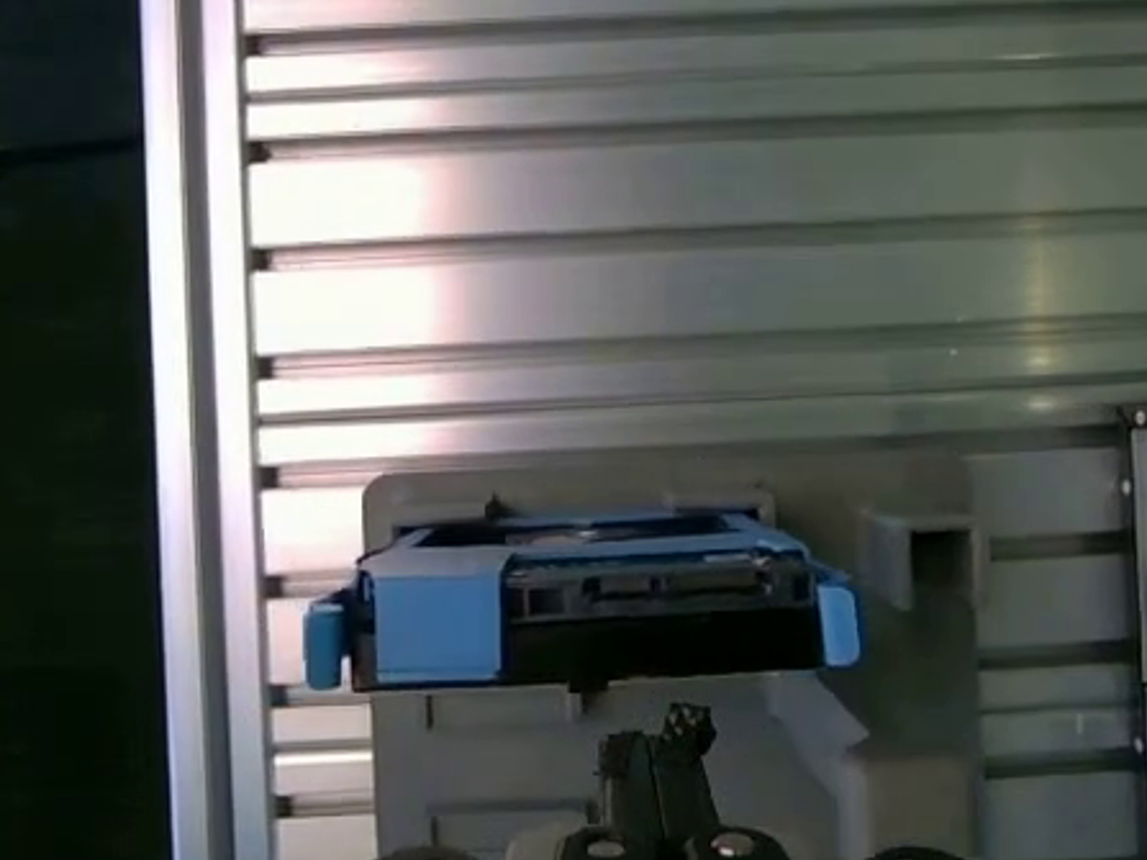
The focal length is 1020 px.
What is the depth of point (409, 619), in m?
0.210
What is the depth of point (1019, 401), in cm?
37.3
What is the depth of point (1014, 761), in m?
0.369
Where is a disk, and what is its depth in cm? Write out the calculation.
Pixel: (588, 609)
Opposite edges: (307, 611), (858, 593)
Size in the image = √((858 − 307)² + (611 − 593)²) = 551 px
Real size ≈ 11.2 cm
Depth = focal length × real size / size in the image = 1020 × 11.2 / 551 = 20.7 cm
